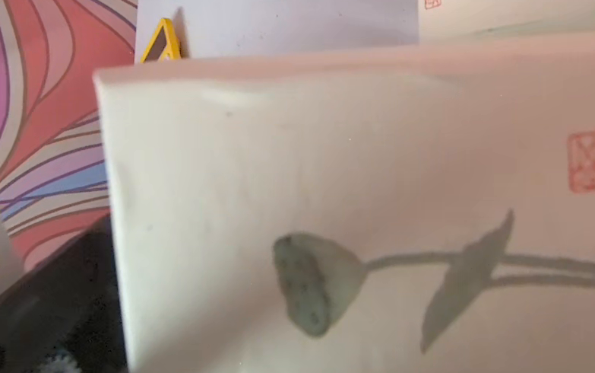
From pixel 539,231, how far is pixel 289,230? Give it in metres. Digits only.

0.040

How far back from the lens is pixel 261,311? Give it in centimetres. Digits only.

9.3

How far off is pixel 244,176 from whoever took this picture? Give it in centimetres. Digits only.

8.5

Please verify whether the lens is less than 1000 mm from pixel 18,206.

Yes.

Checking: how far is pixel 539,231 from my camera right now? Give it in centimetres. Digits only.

7.9

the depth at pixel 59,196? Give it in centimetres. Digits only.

71.3

